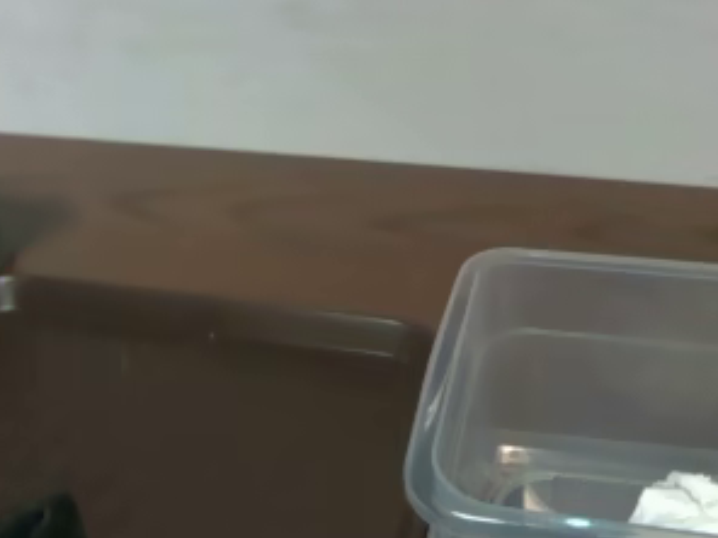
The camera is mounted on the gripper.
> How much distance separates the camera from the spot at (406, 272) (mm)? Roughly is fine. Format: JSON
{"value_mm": 477}
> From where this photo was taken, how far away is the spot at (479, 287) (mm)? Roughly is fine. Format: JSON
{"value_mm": 264}
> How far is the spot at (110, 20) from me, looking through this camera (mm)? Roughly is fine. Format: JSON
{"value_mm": 632}
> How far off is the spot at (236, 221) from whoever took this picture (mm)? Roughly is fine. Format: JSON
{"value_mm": 546}
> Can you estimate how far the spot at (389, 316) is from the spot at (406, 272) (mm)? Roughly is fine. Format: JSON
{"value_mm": 50}
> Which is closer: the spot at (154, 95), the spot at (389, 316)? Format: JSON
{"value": "spot at (389, 316)"}
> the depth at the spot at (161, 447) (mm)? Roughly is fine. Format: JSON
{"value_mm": 351}
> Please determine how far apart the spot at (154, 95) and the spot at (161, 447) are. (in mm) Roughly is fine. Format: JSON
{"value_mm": 378}
